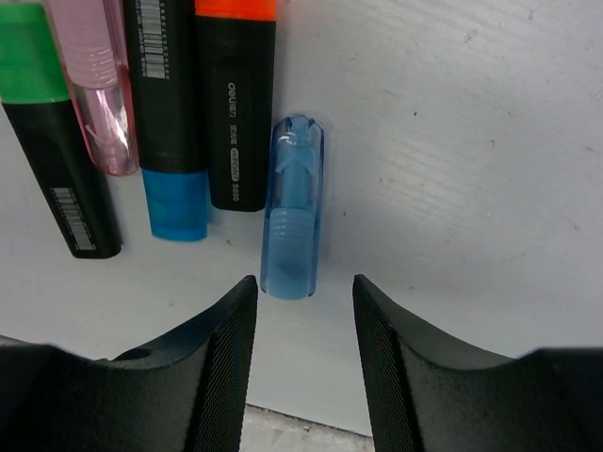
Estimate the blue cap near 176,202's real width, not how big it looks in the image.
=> 2.4 cm
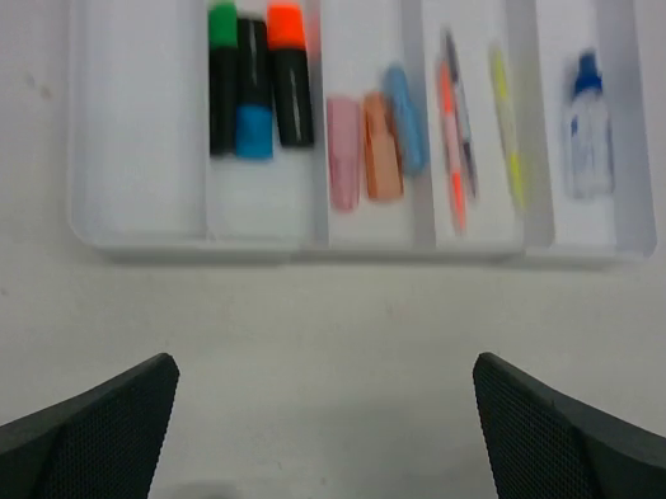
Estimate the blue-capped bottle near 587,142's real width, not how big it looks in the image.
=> 3.6 cm
